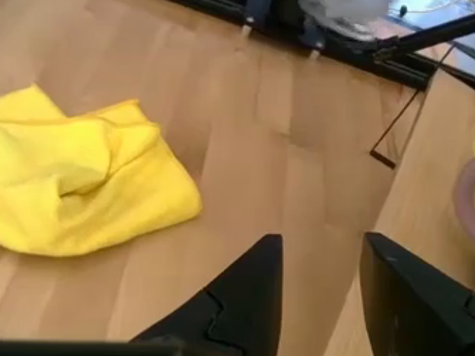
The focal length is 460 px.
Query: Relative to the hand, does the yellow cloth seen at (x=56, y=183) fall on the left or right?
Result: left
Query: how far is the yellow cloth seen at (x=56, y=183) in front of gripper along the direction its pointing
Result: 228 millimetres
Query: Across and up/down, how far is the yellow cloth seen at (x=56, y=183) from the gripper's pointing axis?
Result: left by 182 millimetres, then down by 73 millimetres
